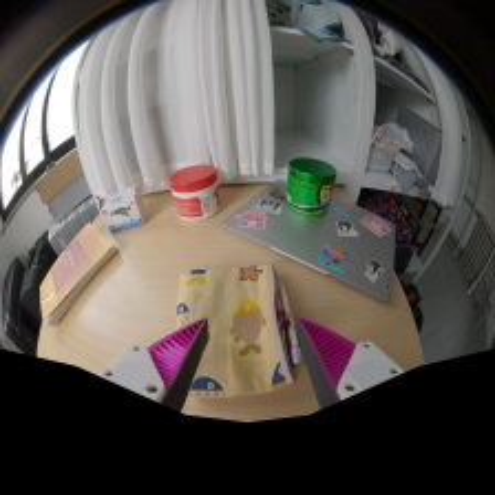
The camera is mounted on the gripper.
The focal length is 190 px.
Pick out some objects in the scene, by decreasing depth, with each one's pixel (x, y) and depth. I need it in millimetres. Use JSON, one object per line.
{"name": "gray storage box", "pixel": [378, 160], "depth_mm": 428}
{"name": "clear plastic bag", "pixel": [387, 140], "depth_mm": 375}
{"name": "cardboard box", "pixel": [124, 208], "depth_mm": 350}
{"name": "white tub with red lid", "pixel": [195, 188], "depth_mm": 331}
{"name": "green jar", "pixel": [310, 182], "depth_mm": 304}
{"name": "silver laptop", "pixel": [350, 244], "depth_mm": 294}
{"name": "yellow folded cloth", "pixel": [253, 343], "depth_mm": 200}

